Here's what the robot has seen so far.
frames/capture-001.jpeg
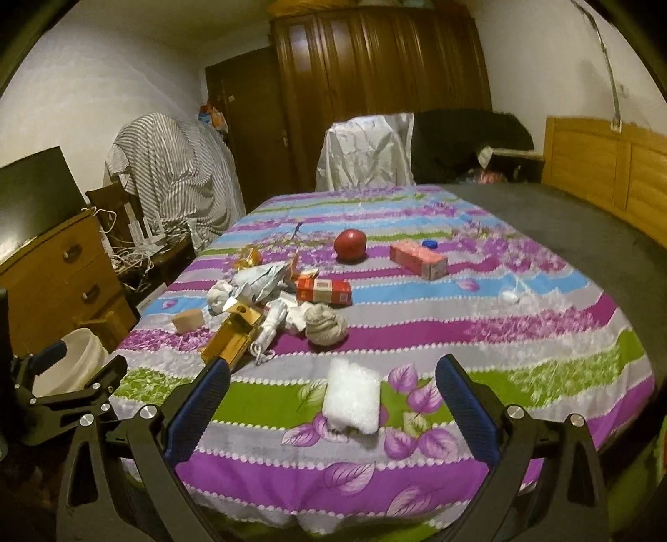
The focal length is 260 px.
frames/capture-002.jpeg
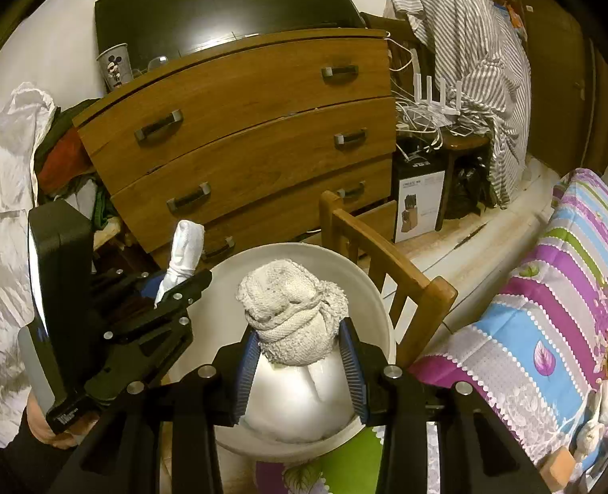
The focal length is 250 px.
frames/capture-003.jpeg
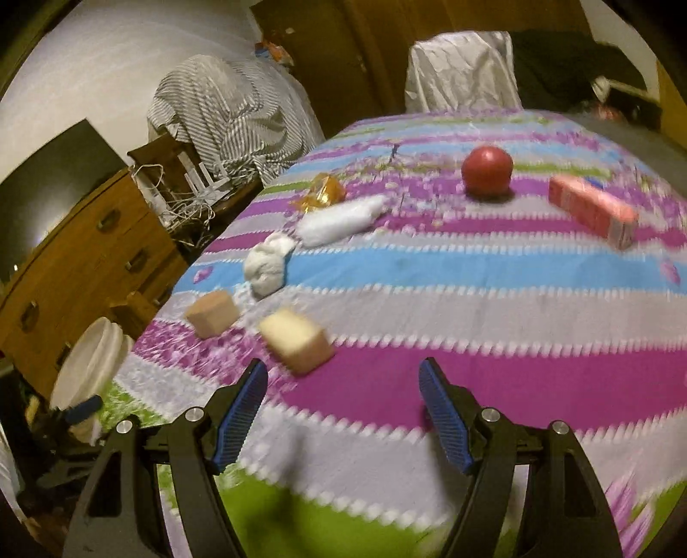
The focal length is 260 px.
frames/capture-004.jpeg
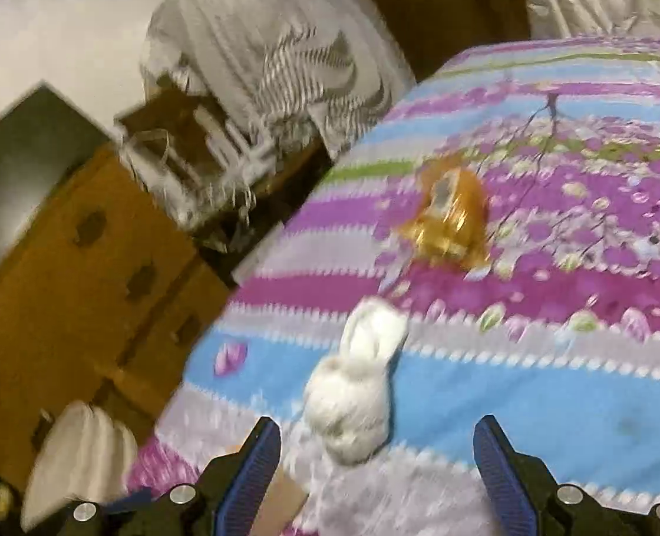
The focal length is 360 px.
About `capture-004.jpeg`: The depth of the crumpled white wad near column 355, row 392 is 16.1 cm.
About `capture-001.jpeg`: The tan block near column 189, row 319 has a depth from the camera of 37.5 cm.
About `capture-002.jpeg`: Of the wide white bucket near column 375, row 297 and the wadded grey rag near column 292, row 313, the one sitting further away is the wide white bucket.
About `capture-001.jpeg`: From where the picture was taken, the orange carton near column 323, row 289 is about 40.4 cm away.
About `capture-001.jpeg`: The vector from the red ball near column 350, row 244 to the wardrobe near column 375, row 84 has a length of 199.3 cm.
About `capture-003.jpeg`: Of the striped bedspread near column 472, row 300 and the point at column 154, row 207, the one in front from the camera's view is the striped bedspread near column 472, row 300.
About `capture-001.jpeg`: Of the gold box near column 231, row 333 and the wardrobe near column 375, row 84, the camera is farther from the wardrobe.
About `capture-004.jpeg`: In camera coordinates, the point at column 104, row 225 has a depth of 75.2 cm.
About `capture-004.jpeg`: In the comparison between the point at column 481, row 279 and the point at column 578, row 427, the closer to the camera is the point at column 578, row 427.
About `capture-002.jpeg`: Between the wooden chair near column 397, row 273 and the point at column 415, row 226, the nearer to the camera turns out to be the wooden chair near column 397, row 273.
